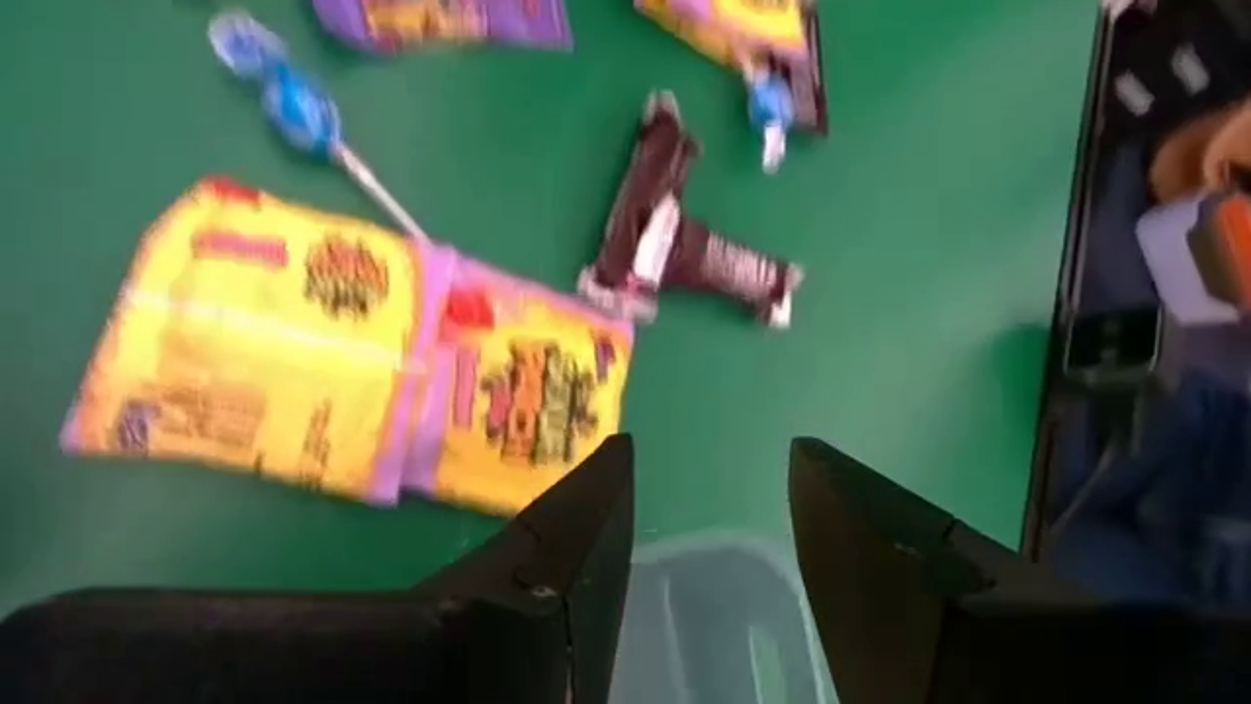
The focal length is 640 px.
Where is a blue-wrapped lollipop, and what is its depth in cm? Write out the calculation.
Location: (301, 110)
Endpoints: (300, 147), (337, 115)
Size in the image = sqrt((337 - 300)^2 + (147 - 115)^2) = 49 px
Actual size: about 1.5 cm
Depth = focal length * actual size / size in the image = 640 * 1.5 / 49 = 19.6 cm
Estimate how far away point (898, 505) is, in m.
0.078
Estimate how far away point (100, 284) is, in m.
0.168
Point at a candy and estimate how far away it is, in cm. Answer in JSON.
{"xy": [661, 253], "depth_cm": 23.3}
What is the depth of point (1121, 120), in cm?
65.6
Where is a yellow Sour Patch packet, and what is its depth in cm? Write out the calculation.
Location: (255, 372)
Endpoints: (232, 467), (278, 201)
Size in the image = sqrt((278 - 232)^2 + (467 - 201)^2) = 270 px
Actual size: about 7.7 cm
Depth = focal length * actual size / size in the image = 640 * 7.7 / 270 = 18.3 cm
